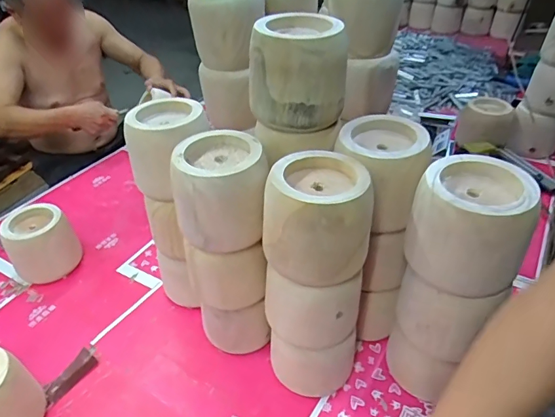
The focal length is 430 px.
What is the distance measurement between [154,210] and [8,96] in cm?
78.7

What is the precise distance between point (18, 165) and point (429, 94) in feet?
6.725

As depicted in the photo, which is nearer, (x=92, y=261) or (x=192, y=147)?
(x=192, y=147)

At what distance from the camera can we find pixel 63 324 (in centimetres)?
83.6

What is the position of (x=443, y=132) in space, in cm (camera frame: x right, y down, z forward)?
(52.0, -23.7, 136.5)

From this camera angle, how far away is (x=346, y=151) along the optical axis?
56.9cm

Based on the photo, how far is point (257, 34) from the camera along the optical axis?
548 millimetres

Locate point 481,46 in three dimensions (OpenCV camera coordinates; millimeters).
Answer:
(909, -719, 1948)

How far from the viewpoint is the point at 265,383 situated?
0.721m

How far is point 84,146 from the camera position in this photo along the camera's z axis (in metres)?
1.472

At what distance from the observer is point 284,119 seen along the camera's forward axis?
0.583 metres

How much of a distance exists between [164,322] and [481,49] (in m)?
1.812

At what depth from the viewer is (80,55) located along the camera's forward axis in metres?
1.357

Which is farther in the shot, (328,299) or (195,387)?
(195,387)

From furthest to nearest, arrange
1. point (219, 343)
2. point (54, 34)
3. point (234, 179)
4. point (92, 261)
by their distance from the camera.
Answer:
point (54, 34), point (92, 261), point (219, 343), point (234, 179)

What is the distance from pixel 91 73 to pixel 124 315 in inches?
36.48

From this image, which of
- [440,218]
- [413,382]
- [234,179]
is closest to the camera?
[440,218]

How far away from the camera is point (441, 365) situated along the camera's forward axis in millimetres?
626

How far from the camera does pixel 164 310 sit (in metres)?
0.848

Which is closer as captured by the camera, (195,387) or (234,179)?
(234,179)

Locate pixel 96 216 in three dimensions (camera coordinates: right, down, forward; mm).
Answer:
(-479, 22, 1125)

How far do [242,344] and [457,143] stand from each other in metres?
0.869

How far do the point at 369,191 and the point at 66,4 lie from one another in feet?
3.785
